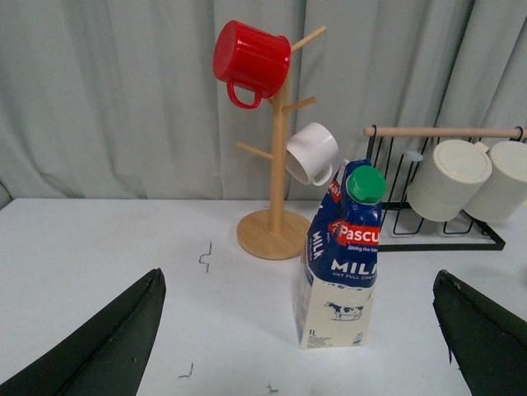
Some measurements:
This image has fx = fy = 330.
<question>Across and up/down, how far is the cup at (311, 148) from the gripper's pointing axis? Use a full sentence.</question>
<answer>In gripper coordinates, pointing the fingers straight at the cup at (311, 148) calls for a shift of 2.3 in right and 3.8 in down.</answer>
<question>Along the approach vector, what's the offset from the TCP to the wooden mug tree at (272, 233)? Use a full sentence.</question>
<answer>To be level with the wooden mug tree at (272, 233), the gripper must still advance 13.9 in.</answer>
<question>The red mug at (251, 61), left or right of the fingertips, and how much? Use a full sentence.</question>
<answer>The sideways correction needed to align the end effector with the red mug at (251, 61) is 0.8 in left.</answer>
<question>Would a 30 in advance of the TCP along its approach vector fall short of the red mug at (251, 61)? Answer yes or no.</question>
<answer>no</answer>
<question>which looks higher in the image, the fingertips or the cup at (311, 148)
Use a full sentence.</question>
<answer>The cup at (311, 148) is higher in the image.</answer>
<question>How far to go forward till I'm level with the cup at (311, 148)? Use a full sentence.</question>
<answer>The approach depth from the fingertips to the cup at (311, 148) is about 14.3 in.</answer>
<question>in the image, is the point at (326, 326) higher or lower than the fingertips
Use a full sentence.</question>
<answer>In the image, the point at (326, 326) appears lower than the fingertips.</answer>
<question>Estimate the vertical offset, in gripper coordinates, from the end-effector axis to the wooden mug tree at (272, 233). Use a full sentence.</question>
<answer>The up/down offset of the wooden mug tree at (272, 233) from the tool axis, in the gripper's own frame, is 9.2 in down.</answer>
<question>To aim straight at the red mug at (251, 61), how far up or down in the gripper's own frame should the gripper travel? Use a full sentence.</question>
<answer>For the arm to point straight at the red mug at (251, 61), its up/down shift in the gripper's own frame is 1.0 in up.</answer>
